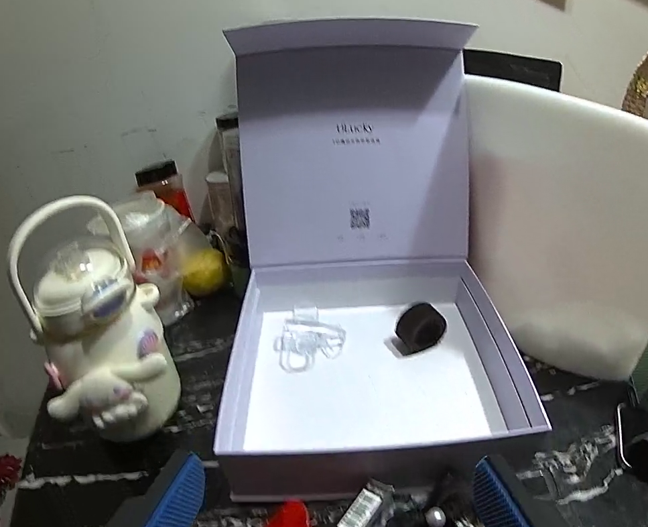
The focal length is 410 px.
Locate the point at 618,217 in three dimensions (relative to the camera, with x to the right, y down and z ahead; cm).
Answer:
(23.6, -5.0, 27.2)

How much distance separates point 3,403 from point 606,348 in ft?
3.483

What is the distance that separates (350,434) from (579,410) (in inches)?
8.30

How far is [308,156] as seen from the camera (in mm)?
394

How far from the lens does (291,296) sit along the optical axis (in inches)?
17.05

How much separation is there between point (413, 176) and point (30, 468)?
18.22 inches

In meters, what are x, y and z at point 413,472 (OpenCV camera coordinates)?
(0.060, 0.136, 0.241)

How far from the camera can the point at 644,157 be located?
0.774ft

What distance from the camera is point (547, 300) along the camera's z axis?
341 mm

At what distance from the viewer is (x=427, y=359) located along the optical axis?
367 millimetres

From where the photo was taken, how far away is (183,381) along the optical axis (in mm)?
365

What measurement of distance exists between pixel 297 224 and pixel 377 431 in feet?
0.696

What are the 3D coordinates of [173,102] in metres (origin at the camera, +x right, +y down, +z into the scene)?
(-0.208, -0.236, 0.526)

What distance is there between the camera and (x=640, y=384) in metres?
0.285

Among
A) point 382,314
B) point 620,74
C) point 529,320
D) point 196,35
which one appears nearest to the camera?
point 529,320

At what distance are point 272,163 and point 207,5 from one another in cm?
29.6

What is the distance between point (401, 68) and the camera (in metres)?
0.375

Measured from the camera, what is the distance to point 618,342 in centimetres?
30.9

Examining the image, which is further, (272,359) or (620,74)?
(620,74)

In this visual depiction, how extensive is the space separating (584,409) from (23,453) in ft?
3.021

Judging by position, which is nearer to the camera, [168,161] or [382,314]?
[382,314]

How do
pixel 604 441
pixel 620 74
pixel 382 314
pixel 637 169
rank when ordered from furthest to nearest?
pixel 620 74, pixel 382 314, pixel 604 441, pixel 637 169

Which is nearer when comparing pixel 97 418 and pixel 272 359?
pixel 97 418
